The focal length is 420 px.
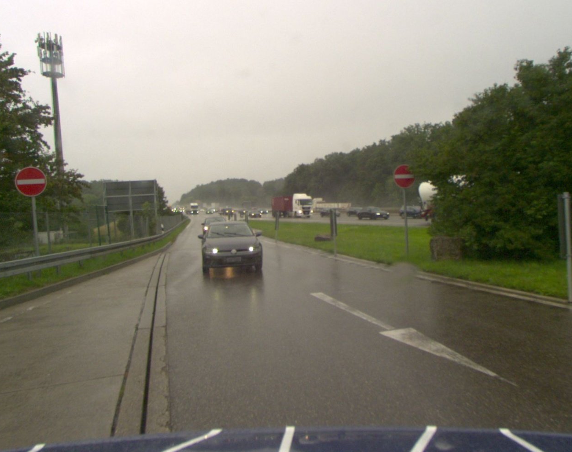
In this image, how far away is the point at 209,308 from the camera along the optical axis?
791 cm

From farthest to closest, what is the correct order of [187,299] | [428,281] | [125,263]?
[125,263] → [428,281] → [187,299]

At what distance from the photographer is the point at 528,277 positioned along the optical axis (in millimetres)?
8727

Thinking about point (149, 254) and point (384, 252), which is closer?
point (384, 252)

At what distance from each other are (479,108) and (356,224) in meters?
25.1

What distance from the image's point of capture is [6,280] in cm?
857

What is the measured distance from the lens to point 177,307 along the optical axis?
8.09 metres

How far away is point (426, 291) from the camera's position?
843 centimetres

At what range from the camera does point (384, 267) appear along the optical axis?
40.4 ft

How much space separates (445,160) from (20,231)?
1621cm

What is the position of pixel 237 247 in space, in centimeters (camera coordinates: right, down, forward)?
(-133, 60, 1166)

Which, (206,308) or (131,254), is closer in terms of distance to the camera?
(206,308)

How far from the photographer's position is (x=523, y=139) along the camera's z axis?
10819mm

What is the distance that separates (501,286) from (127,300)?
7623mm

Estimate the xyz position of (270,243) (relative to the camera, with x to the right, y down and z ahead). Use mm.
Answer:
(-860, 1001, 24109)

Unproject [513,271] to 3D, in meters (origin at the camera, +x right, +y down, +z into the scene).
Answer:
(5.26, 1.04, 9.60)

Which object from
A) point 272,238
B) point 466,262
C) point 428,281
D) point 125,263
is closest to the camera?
point 428,281

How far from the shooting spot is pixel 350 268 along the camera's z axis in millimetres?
12270

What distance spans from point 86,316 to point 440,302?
6.37 m

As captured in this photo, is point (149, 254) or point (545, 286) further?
point (149, 254)

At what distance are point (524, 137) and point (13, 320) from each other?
1229cm

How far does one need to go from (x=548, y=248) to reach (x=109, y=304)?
403 inches

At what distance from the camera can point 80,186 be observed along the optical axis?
18.0m
